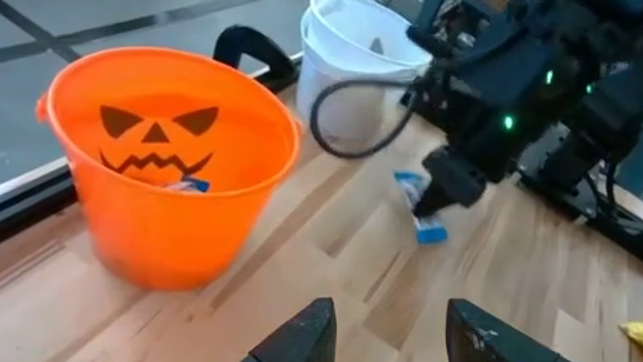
How far would the fingers have to move in a straight line to touch the orange bucket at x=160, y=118 in inches? A rough figure will do.
Answer: 12 inches
